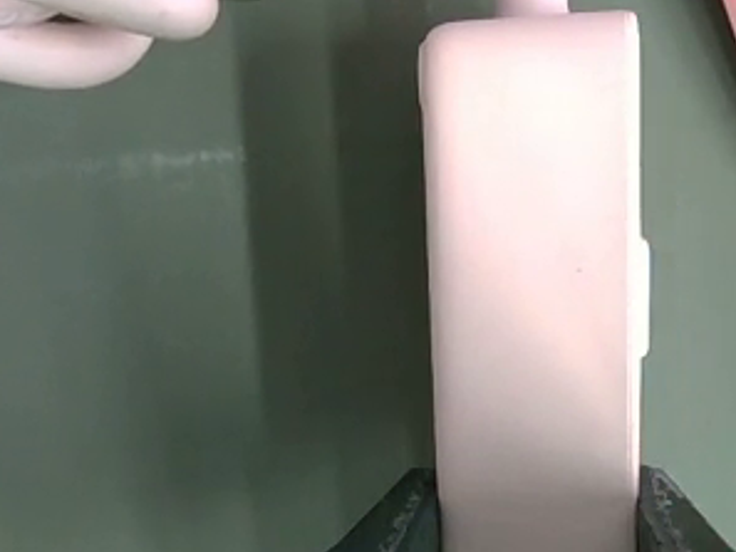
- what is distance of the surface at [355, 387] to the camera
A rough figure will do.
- I'd say 0.16 m.
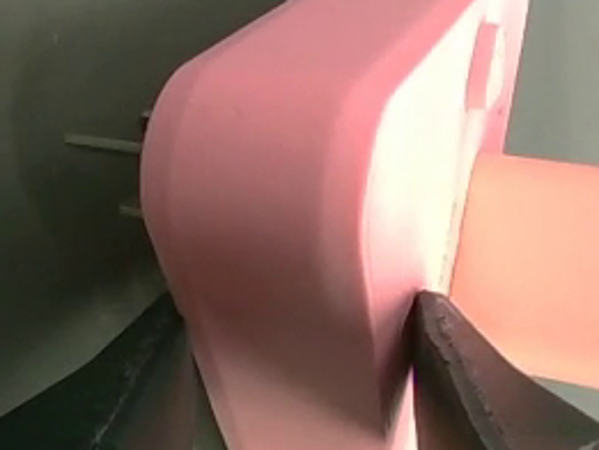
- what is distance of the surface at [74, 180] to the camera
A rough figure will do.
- I'd say 0.14 m.
